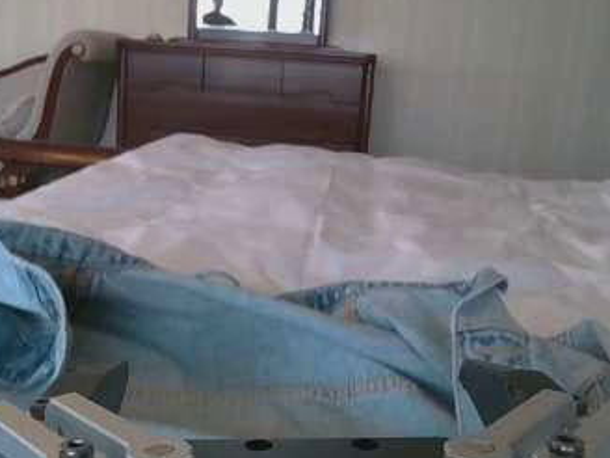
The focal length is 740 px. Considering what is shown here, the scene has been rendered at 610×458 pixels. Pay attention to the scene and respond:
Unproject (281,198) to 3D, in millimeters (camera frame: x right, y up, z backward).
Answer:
(-38, 49, -1152)

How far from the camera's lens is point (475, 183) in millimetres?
1603

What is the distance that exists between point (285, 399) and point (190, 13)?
3358 mm

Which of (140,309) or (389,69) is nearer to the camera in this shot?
(140,309)

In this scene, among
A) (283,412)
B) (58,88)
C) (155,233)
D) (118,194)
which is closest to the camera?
(283,412)

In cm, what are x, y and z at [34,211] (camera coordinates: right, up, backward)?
(-35.1, 2.3, -93.0)

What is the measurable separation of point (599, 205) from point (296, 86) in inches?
75.94

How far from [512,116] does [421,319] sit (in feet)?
10.89

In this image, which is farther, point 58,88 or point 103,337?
point 58,88

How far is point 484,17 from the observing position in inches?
141.53

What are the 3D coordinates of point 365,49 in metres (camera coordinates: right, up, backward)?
(0.296, 0.894, -3.657)

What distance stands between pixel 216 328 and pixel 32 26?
3578 millimetres

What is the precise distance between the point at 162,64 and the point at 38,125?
0.61m

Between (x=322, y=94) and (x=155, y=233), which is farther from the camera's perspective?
(x=322, y=94)

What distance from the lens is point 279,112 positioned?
129.27 inches

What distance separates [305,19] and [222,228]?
287.8 cm

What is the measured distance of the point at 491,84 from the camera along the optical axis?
12.009 ft

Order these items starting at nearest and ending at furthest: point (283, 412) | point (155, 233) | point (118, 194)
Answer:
point (283, 412)
point (155, 233)
point (118, 194)

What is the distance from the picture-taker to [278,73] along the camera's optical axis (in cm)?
325.1

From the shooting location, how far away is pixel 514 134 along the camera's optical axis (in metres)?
3.71

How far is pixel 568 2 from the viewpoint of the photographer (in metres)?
3.56

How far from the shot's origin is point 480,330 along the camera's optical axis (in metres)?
0.47

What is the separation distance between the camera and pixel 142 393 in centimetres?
51.1
